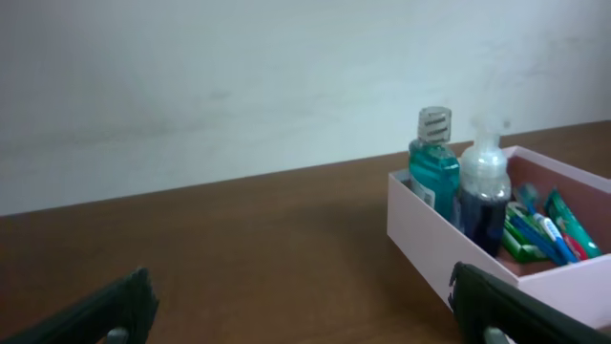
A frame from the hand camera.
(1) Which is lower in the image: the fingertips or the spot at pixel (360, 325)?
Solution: the spot at pixel (360, 325)
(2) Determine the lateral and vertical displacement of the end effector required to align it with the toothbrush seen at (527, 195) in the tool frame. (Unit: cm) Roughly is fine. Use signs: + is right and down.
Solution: (29, 13)
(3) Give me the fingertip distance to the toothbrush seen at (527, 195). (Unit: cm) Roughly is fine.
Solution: 42
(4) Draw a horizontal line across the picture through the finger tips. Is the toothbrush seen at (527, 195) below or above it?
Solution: above
